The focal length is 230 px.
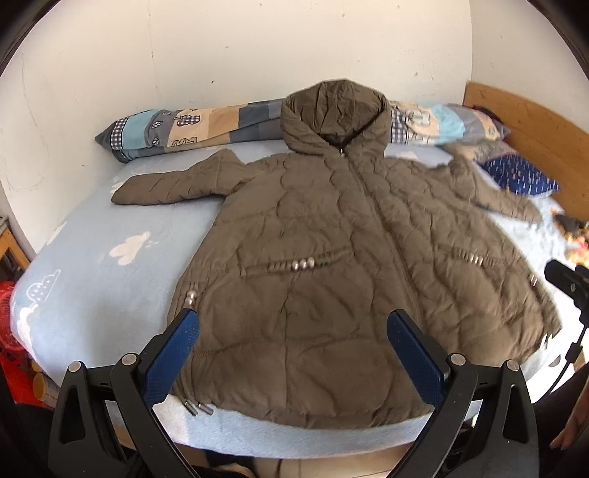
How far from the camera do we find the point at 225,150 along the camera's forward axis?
48.9 centimetres

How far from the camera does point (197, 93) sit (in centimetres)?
105.8

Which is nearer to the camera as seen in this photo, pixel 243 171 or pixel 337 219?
pixel 337 219

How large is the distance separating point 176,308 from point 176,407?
116mm

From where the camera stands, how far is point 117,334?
0.23 meters

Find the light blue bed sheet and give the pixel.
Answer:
[92,265]

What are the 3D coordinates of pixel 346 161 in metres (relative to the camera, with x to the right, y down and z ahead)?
(0.138, -0.209, 0.534)

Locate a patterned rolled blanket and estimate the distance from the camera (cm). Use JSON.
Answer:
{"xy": [191, 128], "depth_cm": 72.3}

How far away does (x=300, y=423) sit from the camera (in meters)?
0.15

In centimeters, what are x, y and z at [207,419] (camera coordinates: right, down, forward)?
(-8.6, 17.7, 16.6)

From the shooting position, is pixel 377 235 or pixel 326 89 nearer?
pixel 377 235

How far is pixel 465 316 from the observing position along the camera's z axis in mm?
201

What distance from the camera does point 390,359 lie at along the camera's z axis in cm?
17.4

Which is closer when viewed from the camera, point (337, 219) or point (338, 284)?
point (338, 284)

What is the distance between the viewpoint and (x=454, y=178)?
0.42 meters

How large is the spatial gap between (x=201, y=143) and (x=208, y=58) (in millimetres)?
707

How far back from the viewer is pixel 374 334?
0.650 feet

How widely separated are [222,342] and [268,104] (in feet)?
2.67

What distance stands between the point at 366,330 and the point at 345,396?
0.231 ft
